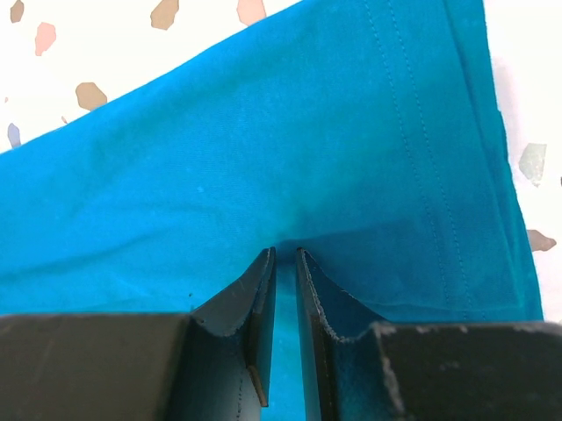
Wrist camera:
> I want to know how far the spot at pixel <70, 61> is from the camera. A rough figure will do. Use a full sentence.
The spot at pixel <70, 61> is at a depth of 17 cm.
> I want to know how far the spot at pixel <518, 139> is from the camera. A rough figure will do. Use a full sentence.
The spot at pixel <518, 139> is at a depth of 11 cm.
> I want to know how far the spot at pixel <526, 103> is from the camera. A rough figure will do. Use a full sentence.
The spot at pixel <526, 103> is at a depth of 11 cm.
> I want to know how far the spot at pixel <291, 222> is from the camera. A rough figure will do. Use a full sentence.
The spot at pixel <291, 222> is at a depth of 15 cm.
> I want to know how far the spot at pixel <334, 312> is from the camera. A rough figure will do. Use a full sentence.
The spot at pixel <334, 312> is at a depth of 8 cm.
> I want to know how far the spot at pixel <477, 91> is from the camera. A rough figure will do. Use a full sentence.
The spot at pixel <477, 91> is at a depth of 11 cm.
